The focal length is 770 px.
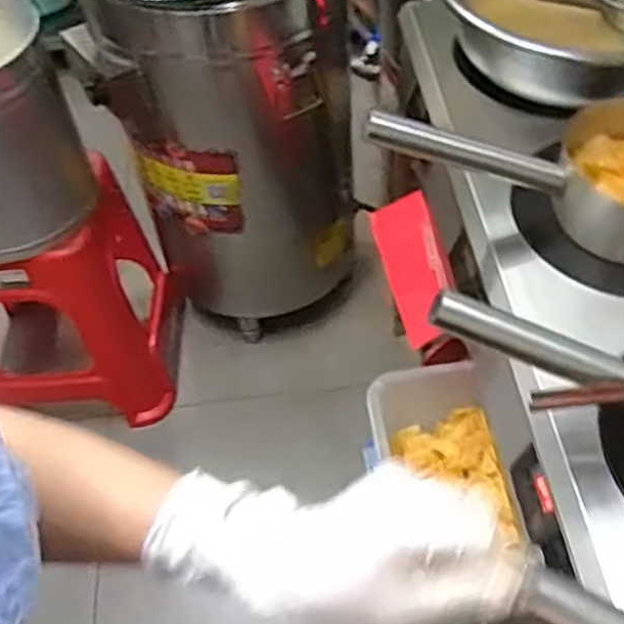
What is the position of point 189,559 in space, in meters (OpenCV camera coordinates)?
(-0.061, 0.126, 0.393)

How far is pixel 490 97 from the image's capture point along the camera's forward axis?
1117 millimetres

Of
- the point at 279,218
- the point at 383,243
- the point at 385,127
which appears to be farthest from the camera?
the point at 279,218

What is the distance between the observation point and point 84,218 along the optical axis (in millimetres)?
1427

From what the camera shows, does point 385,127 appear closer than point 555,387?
No

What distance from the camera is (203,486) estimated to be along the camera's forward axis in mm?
421

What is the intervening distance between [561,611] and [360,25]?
2.21m

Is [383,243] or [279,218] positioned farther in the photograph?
[279,218]

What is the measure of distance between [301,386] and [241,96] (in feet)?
2.21

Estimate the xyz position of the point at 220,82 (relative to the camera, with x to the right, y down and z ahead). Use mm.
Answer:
(-145, -377, 1325)

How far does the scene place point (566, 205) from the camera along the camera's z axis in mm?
878

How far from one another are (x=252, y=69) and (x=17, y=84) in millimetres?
356

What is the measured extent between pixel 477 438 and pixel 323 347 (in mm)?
716

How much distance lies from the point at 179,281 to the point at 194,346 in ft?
0.49

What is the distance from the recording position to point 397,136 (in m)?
0.82

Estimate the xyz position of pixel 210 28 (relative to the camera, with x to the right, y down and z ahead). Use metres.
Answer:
(-0.149, -0.431, 1.231)

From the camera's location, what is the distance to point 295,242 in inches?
65.39

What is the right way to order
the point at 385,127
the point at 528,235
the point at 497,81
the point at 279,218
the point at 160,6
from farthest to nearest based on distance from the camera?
the point at 279,218 > the point at 160,6 > the point at 497,81 > the point at 528,235 > the point at 385,127

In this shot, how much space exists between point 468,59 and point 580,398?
2.144ft

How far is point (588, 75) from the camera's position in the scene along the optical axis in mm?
974

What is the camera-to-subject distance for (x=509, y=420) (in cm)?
114.3

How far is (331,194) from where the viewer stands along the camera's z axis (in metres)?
1.57
